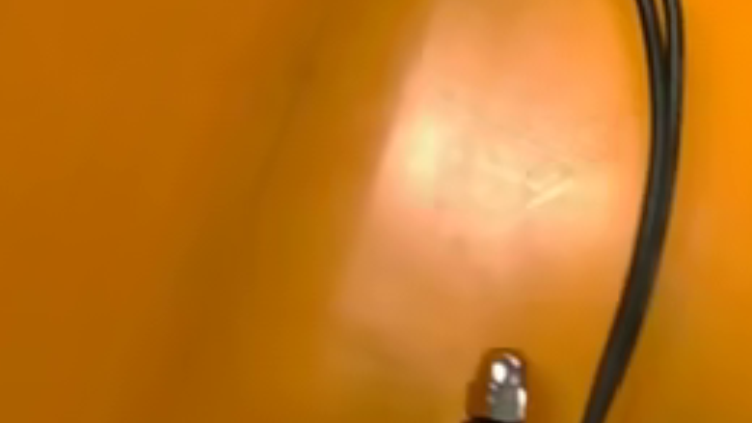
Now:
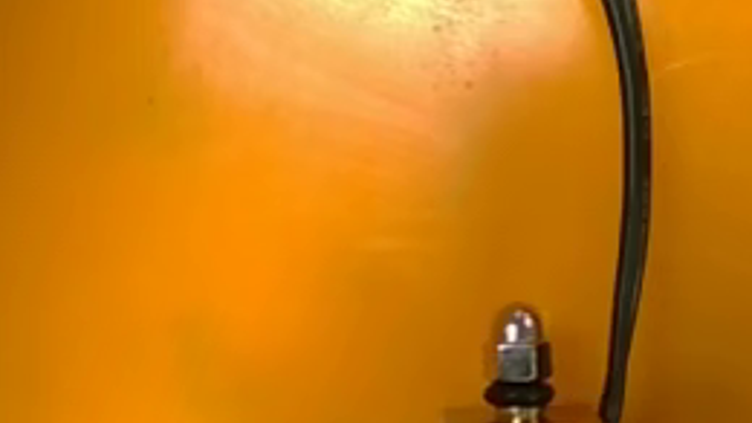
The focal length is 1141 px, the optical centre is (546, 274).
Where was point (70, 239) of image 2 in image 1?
out of view
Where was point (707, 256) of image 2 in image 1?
out of view
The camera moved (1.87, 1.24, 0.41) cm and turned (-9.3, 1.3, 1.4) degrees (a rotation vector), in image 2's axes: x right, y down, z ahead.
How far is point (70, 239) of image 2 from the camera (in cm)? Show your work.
In image 1: out of view, so can't triangulate
Depth by eye ≈ 10.8 cm
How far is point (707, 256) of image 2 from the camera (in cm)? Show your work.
In image 1: out of view, so can't triangulate
Depth by eye ≈ 11.1 cm
